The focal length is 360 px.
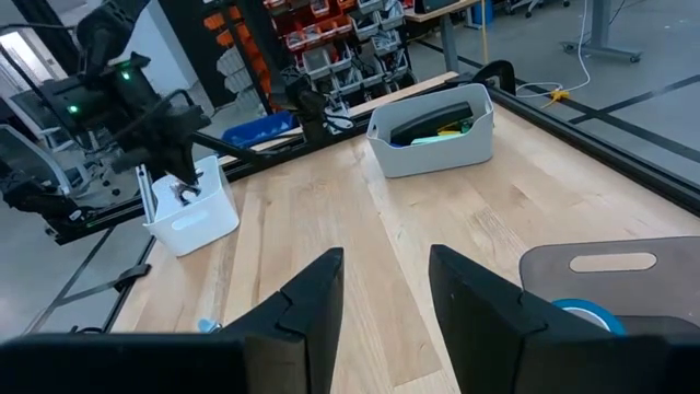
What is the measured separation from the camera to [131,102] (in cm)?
52.7

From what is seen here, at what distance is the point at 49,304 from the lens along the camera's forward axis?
2236 mm

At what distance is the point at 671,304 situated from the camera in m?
0.270

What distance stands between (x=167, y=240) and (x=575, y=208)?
1.935 ft

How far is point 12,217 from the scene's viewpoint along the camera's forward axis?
12.982 feet

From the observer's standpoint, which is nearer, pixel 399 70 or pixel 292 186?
pixel 292 186

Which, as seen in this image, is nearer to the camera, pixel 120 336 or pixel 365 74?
pixel 120 336

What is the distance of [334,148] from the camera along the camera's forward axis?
77.0 centimetres

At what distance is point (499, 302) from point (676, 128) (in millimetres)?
2397

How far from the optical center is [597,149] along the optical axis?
0.470 metres

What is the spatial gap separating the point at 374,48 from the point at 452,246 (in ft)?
6.854

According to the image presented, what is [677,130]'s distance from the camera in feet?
5.799

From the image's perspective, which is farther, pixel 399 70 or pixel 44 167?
pixel 44 167

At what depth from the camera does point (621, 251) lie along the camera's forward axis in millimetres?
256

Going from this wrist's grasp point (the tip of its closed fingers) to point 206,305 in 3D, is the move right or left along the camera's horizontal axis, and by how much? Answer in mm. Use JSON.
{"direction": "left", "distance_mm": 211}

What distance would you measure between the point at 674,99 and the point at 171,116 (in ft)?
8.513

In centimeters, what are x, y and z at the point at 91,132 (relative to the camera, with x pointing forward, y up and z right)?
(52.8, 9.9, -39.3)

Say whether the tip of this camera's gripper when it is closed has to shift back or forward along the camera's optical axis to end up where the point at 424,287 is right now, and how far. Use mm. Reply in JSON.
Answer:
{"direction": "forward", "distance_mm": 286}

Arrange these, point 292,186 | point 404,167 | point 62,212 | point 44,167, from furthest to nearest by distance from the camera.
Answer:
point 44,167, point 62,212, point 292,186, point 404,167

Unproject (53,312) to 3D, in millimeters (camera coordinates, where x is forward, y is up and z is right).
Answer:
(2158, -702, -1844)

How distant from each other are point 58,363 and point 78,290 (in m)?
2.919

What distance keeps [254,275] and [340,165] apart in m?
0.283

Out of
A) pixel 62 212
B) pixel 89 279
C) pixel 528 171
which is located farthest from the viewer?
pixel 89 279

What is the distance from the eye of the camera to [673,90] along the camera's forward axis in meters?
2.053

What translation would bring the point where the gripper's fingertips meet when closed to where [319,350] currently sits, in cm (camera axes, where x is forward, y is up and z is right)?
(-4.1, -1.1, -1.7)

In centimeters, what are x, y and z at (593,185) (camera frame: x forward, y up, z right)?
(43.9, 1.6, 30.3)

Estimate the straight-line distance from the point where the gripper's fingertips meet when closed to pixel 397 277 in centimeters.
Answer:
32.2
